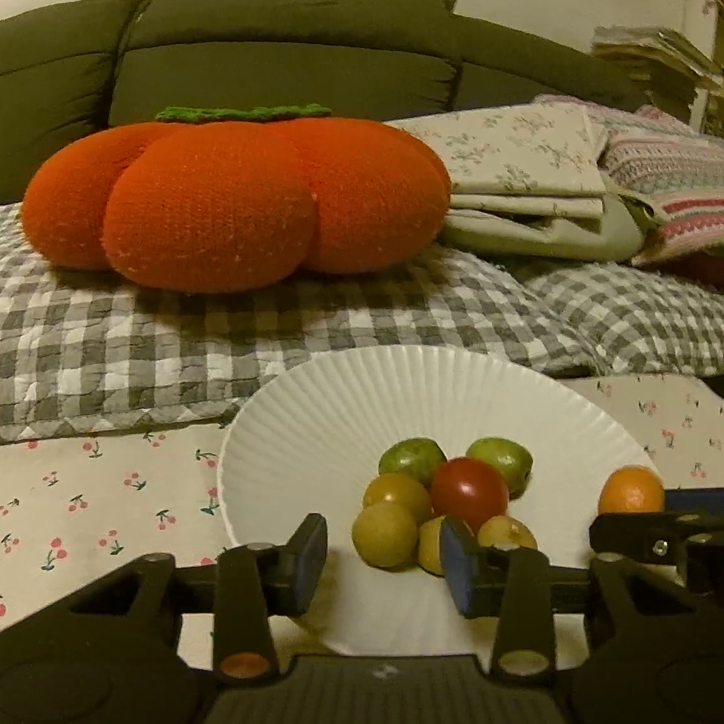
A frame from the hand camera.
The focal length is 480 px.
1. the yellow-green fruit at x=384, y=533, width
0.026 metres
2. As seen in the photo, which lies farther from the camera: the white plate at x=306, y=441 or the yellow-green fruit at x=384, y=533?
(A) the white plate (B) the yellow-green fruit
(A)
3. dist the red tomato at x=469, y=490 to the white plate at x=306, y=441?
(A) 0.082 metres (B) 0.049 metres (C) 0.136 metres
(A)
4. Camera-to-red tomato at x=469, y=490 range?
(A) 0.395 metres (B) 0.208 metres
(B)
